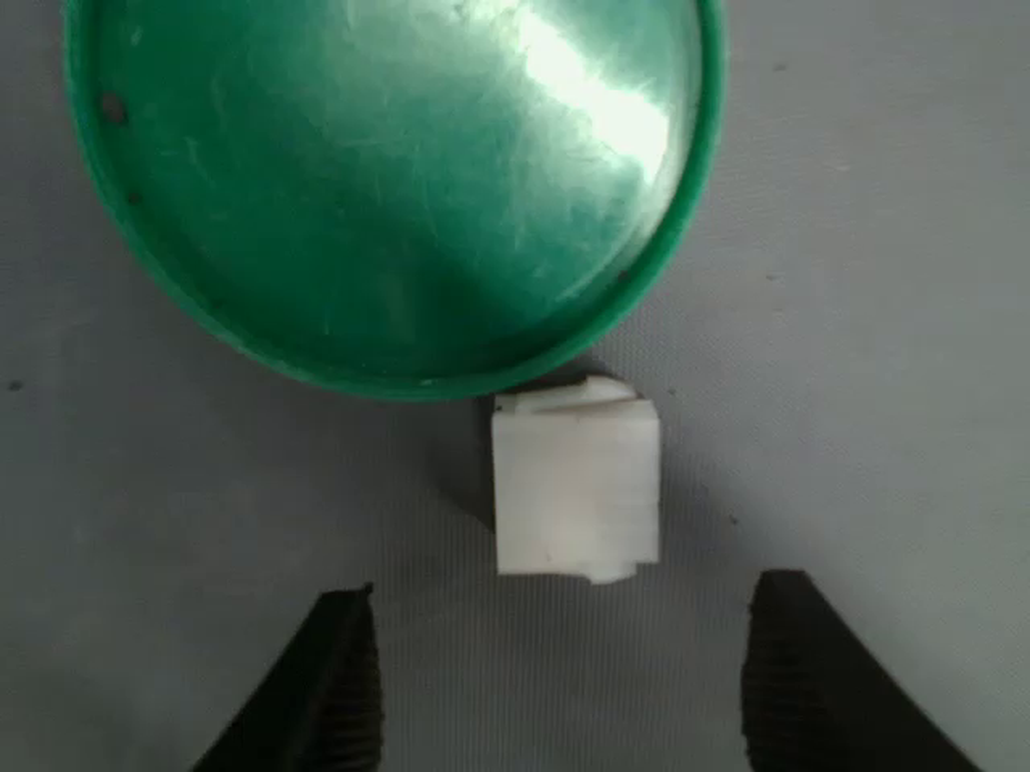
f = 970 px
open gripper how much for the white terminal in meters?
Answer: Approx. 0.025 m.
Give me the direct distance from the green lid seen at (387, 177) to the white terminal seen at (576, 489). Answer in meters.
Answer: Approx. 0.053 m.
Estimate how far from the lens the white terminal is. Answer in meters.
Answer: Approx. 0.145 m.
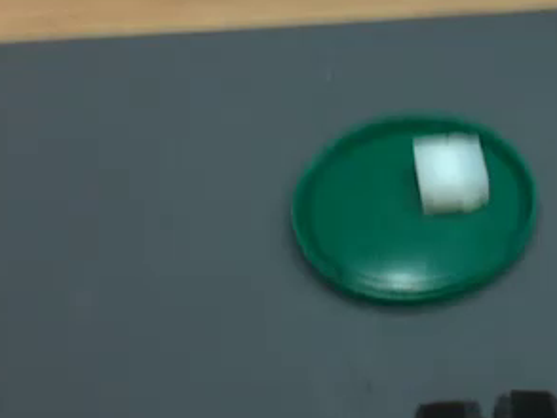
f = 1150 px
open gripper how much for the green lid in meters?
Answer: Approx. 0.087 m.
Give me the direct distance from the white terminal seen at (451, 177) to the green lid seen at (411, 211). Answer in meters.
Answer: Approx. 0.020 m.
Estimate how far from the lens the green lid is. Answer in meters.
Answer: Approx. 0.415 m.
